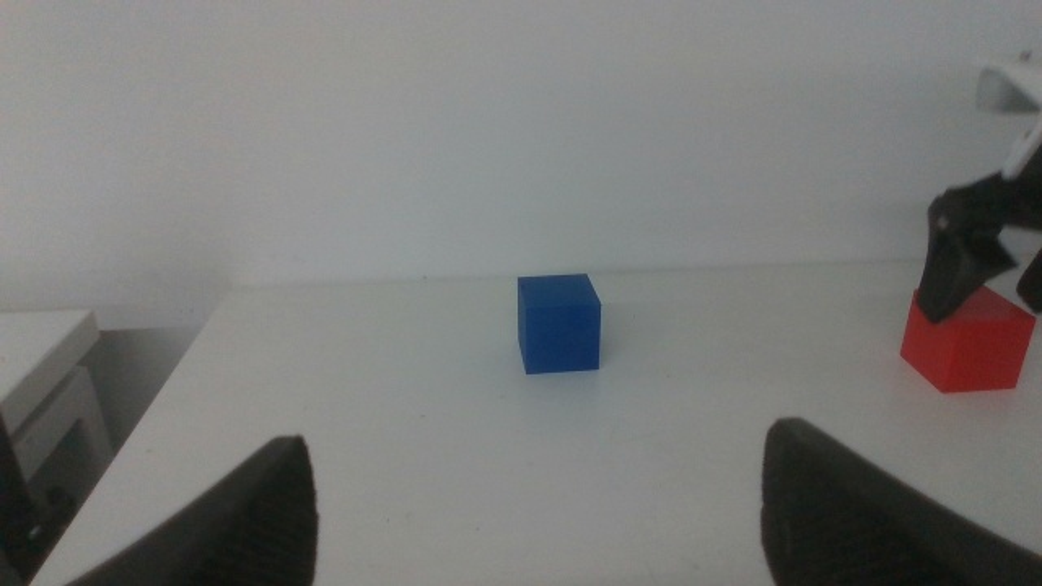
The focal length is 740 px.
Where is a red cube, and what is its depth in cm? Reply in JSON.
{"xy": [964, 350], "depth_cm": 45.6}
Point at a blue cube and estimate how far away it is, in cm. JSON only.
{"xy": [559, 303], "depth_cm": 48.6}
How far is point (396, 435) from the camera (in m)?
0.447
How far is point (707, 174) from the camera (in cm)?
63.1
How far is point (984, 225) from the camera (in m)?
0.399
